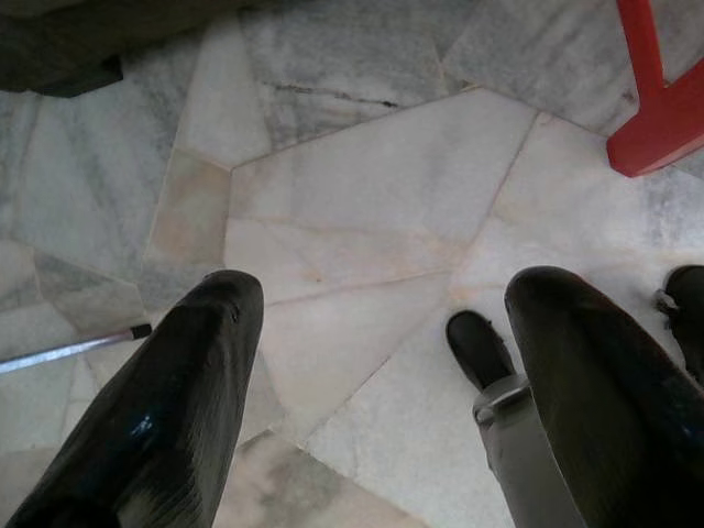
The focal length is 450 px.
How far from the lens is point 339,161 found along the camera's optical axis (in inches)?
27.21

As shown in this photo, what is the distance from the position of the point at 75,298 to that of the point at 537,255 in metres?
0.79

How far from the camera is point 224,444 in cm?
7.5

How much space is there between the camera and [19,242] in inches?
32.26

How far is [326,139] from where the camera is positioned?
2.280 ft

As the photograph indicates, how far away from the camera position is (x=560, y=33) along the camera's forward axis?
0.63 metres

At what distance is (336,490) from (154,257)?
0.49 metres

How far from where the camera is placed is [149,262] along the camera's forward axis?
0.76m

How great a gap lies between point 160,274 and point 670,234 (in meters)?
0.79

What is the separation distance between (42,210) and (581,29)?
0.94 metres

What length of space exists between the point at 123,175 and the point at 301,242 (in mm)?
347

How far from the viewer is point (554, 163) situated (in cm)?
63.5

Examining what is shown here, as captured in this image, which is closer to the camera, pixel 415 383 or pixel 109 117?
pixel 415 383

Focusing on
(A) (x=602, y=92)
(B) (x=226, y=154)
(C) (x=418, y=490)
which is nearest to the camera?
(A) (x=602, y=92)

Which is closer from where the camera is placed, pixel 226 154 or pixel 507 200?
pixel 507 200

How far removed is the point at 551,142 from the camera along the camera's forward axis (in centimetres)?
63.6

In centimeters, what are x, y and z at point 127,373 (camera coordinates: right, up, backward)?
(-3.3, -1.6, -6.2)

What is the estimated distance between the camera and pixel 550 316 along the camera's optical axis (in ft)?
0.27

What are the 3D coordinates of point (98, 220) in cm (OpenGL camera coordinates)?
(-46.0, 6.8, -78.4)

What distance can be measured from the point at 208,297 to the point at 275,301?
2.117ft

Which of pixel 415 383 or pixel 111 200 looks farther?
pixel 111 200

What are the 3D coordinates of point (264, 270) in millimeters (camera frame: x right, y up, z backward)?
(-150, -17, -718)

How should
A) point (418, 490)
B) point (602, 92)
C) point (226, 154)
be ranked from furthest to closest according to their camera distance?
point (226, 154) → point (418, 490) → point (602, 92)
